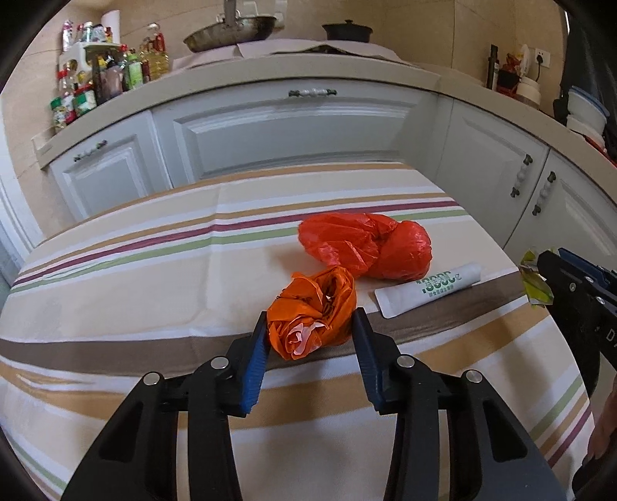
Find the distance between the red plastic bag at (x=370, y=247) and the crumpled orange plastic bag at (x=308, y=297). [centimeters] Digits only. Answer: 7.2
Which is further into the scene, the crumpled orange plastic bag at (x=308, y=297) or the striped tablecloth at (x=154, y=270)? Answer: striped tablecloth
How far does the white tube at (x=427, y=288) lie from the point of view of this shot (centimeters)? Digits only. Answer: 15.8
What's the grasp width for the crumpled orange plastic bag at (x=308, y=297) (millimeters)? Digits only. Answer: 42
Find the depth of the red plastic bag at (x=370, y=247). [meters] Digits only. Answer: 0.160
